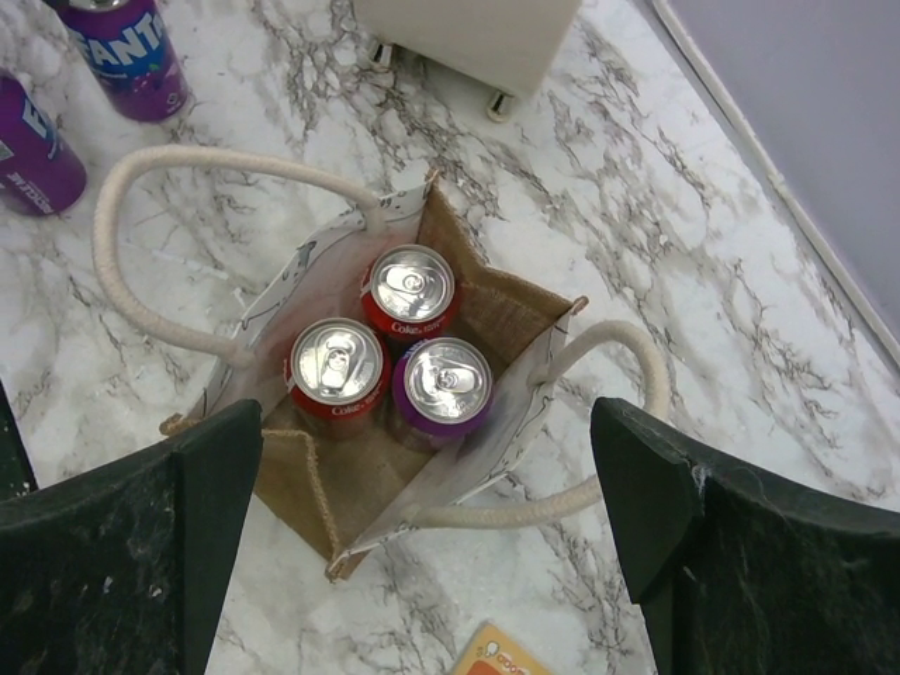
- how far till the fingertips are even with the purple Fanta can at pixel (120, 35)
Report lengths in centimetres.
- 33.6 cm
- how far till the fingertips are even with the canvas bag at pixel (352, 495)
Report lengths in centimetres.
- 9.5 cm
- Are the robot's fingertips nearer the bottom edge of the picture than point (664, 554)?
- No
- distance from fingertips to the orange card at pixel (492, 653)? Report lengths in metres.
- 0.324 m
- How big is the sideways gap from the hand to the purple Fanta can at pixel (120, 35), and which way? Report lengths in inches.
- Left by 8.8 in
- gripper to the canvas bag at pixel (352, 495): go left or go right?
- Left
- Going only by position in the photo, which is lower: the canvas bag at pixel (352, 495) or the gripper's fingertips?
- The canvas bag at pixel (352, 495)
